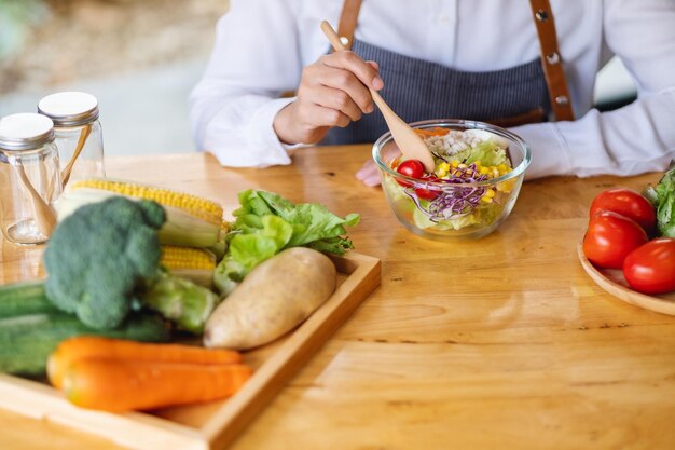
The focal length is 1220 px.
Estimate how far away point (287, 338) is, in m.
1.20
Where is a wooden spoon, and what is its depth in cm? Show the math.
Location: (390, 118)
Opposite edges: (321, 22), (431, 172)
Size in pixels = sqrt((431 - 321)^2 + (172 - 22)^2) = 186 px
Physical size: about 21.3 cm
Distance from the camera = focal length * physical size / size in pixels = 1220 * 21.3 / 186 = 139.7 cm
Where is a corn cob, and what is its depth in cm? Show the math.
Location: (176, 204)
Opposite edges: (68, 189), (221, 223)
Size in pixels = sqrt((221 - 68)^2 + (223 - 189)^2) = 157 px
Physical size: about 15.8 cm
Distance from the camera = focal length * physical size / size in pixels = 1220 * 15.8 / 157 = 122.8 cm
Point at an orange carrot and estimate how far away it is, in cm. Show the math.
Location: (129, 353)
Opposite edges: (50, 355), (239, 353)
Size in pixels = sqrt((239 - 50)^2 + (355 - 353)^2) = 189 px
Physical size: about 17.2 cm
Distance from the camera = focal length * physical size / size in pixels = 1220 * 17.2 / 189 = 111.0 cm
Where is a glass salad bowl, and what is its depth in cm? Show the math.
Location: (454, 178)
Opposite edges: (383, 190), (528, 164)
Size in pixels = sqrt((528 - 383)^2 + (190 - 164)^2) = 147 px
Physical size: about 16.8 cm
Distance from the camera = focal length * physical size / size in pixels = 1220 * 16.8 / 147 = 139.4 cm
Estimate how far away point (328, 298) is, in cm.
124.3
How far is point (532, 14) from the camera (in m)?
1.73
